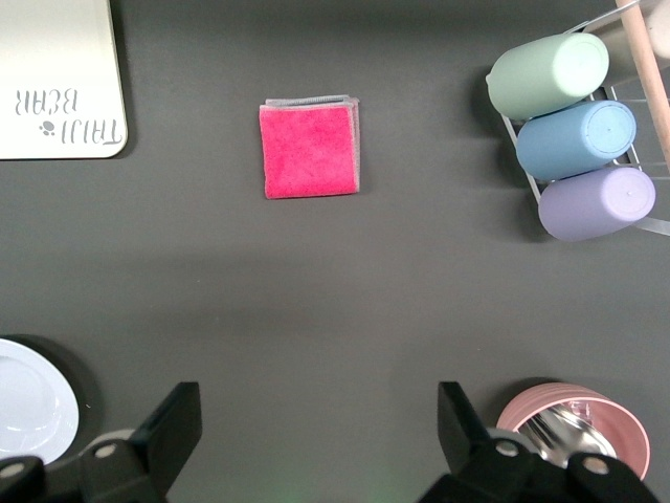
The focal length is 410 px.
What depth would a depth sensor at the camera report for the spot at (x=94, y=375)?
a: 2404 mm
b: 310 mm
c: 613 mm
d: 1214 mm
c: 613 mm
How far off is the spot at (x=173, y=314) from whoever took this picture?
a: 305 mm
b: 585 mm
b: 585 mm
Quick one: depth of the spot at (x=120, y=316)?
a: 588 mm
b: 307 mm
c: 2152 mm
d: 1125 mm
a: 588 mm
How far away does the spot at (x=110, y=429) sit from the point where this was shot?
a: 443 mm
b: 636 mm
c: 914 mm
b: 636 mm
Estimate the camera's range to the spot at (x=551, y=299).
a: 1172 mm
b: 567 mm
b: 567 mm
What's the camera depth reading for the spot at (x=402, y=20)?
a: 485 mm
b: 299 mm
a: 485 mm
